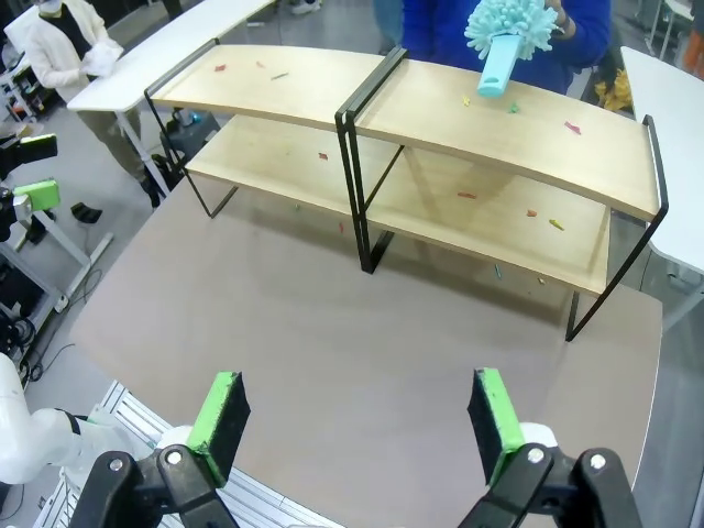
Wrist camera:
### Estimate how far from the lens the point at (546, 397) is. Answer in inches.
It's roughly 23.4 inches from the lens.

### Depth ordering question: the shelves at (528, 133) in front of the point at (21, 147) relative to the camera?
no

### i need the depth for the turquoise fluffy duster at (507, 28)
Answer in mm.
Roughly 360 millimeters.

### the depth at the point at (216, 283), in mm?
Its depth is about 798 millimeters.

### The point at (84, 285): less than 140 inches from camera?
yes

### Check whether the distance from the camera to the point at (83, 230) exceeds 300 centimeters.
no

